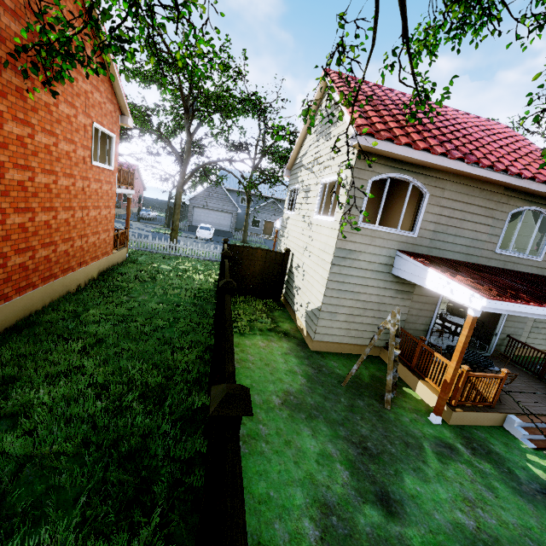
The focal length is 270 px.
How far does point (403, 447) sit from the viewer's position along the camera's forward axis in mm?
5441

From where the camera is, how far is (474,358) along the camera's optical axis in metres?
7.62

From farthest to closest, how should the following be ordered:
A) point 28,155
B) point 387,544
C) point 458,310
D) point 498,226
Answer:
1. point 458,310
2. point 498,226
3. point 28,155
4. point 387,544

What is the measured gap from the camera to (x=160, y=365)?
6418mm

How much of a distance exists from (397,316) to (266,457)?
4381 mm

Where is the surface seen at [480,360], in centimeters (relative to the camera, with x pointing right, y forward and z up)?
(577, 758, -243)

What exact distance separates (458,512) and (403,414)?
218cm

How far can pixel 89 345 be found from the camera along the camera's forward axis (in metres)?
6.82

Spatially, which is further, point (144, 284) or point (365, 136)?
point (144, 284)

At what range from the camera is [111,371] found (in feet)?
19.4

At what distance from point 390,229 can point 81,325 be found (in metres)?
9.23

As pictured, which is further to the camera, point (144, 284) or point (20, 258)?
point (144, 284)

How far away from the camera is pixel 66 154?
812cm

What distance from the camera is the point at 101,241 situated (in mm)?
11344

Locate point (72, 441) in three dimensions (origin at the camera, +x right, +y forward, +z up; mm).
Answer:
(-3001, 4078, -2517)

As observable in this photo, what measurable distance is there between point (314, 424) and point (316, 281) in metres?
4.51

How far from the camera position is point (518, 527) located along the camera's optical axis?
426cm

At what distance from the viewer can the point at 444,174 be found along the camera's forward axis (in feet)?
26.3

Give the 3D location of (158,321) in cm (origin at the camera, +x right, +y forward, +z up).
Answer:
(-358, 851, -150)

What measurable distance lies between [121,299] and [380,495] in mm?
9200

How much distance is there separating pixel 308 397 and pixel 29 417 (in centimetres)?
525

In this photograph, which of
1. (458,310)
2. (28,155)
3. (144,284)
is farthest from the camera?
(458,310)

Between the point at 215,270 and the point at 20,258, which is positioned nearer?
the point at 20,258
